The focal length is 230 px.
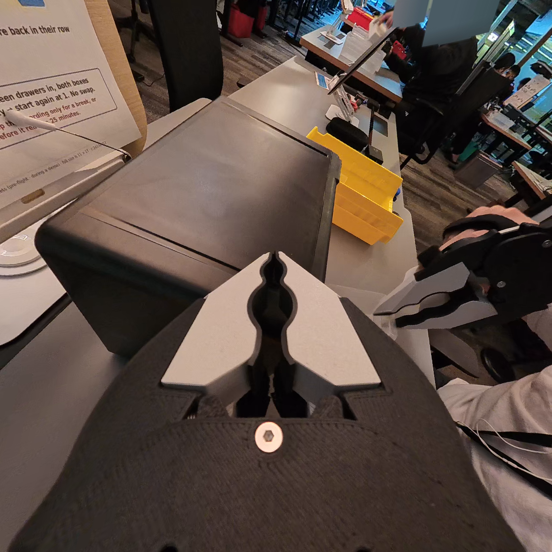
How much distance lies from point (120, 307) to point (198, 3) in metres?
1.135

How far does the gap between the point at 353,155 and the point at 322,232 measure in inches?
21.98

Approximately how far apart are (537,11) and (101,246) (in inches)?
328.00

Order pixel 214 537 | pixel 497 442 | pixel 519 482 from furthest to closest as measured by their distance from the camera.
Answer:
1. pixel 497 442
2. pixel 519 482
3. pixel 214 537

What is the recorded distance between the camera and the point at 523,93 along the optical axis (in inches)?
141.33

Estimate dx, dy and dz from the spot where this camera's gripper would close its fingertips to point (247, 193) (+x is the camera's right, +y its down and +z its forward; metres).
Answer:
(-0.022, -0.050, 0.029)

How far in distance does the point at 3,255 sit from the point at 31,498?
26.2 centimetres

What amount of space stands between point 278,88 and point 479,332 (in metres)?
2.087

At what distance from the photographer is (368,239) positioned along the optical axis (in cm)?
57.4

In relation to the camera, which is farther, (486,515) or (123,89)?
(123,89)

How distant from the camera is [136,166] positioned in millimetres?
159

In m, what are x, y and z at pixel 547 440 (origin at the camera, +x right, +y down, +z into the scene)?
(0.360, 0.218, 0.307)

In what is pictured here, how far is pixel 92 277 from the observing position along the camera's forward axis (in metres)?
0.129

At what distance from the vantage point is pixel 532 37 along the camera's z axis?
4503 mm

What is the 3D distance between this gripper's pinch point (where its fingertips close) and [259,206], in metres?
0.049

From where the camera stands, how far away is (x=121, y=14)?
2342 mm

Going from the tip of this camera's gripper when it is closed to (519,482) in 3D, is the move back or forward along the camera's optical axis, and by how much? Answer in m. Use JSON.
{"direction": "forward", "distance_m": 0.157}

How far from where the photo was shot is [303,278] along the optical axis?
0.108 metres

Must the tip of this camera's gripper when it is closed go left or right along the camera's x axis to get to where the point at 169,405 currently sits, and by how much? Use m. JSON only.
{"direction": "left", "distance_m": 0.027}

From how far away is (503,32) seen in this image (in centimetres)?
113.7

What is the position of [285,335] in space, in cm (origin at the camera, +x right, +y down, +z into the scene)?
(0.3, 2.0, 7.9)

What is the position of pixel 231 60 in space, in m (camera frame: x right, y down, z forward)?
(-0.561, -2.702, 2.904)

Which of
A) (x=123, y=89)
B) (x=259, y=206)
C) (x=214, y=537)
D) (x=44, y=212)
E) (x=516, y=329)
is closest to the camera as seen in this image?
(x=214, y=537)

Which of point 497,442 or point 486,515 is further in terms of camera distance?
point 497,442

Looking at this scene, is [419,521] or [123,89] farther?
[123,89]

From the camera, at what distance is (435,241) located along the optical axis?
2289mm

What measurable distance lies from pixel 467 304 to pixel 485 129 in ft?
17.855
